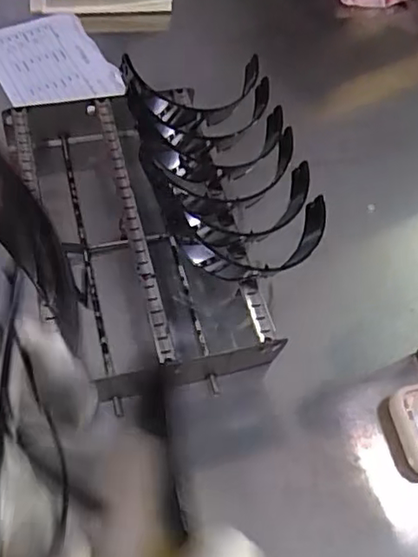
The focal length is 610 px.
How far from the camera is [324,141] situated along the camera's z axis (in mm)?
743

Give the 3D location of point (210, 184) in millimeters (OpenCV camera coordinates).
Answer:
(1, -91, 581)

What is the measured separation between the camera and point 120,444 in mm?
241

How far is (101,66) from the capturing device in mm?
718

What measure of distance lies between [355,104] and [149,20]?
0.351 metres

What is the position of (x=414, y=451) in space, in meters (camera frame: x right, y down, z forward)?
(0.174, 0.146, 0.547)

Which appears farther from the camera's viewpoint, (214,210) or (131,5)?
(131,5)

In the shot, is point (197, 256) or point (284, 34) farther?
point (284, 34)

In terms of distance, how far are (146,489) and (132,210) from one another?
361 millimetres

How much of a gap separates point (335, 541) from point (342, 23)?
68.1cm

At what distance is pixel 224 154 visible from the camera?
0.606 meters

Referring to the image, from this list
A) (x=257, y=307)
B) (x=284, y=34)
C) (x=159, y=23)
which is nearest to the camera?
(x=257, y=307)

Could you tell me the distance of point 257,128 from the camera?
1.929 feet

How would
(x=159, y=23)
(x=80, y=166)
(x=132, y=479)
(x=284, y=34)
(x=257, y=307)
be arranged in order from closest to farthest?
(x=132, y=479), (x=257, y=307), (x=80, y=166), (x=159, y=23), (x=284, y=34)

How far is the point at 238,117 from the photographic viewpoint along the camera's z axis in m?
0.619

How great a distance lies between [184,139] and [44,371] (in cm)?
40.0

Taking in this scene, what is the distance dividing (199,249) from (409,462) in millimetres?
257

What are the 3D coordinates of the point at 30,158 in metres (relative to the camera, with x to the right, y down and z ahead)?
(-0.198, -0.133, 0.657)

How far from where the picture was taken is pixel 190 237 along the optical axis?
53.8cm

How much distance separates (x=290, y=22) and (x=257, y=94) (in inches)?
14.31

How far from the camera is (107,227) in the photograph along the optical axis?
2.509 feet

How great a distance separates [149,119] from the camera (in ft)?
1.827

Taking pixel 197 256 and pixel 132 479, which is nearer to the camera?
pixel 132 479
